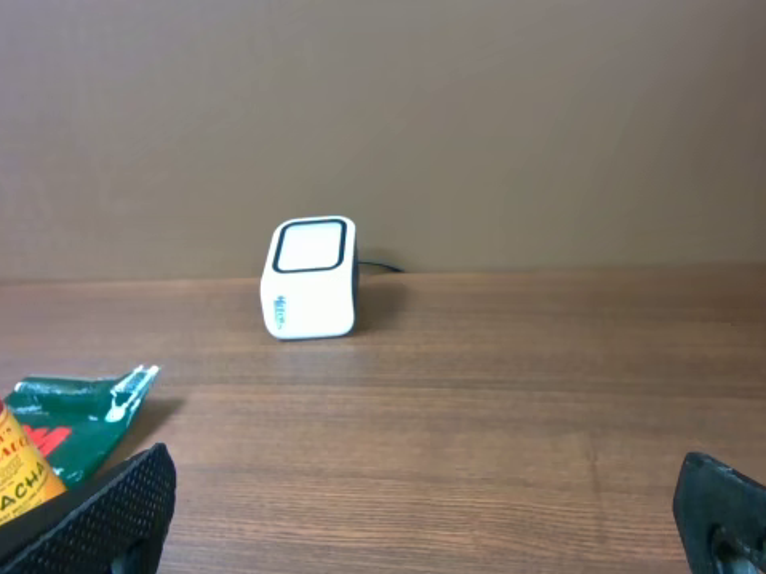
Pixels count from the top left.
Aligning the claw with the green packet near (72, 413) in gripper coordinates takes 276 mm left and 185 mm down.
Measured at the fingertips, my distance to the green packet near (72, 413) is 415 mm.
